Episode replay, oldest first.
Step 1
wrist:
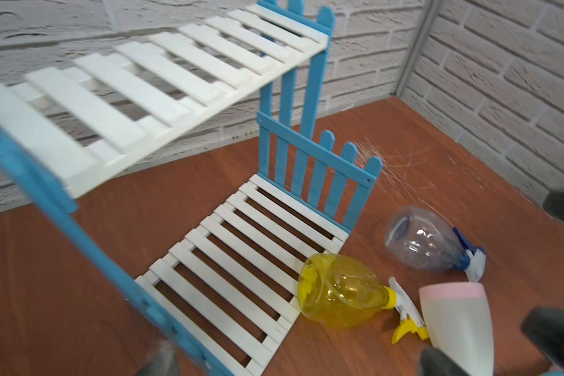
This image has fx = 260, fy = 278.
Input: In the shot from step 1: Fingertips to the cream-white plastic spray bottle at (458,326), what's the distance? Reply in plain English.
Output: That's about 342 mm.
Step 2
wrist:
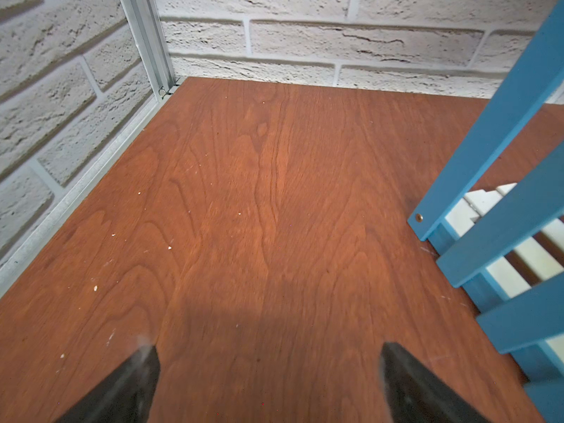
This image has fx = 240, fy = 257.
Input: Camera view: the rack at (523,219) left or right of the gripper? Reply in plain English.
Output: Right, as far as I can tell.
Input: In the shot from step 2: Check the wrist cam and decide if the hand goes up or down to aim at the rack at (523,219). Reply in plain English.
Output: Go up to aim at the rack at (523,219).
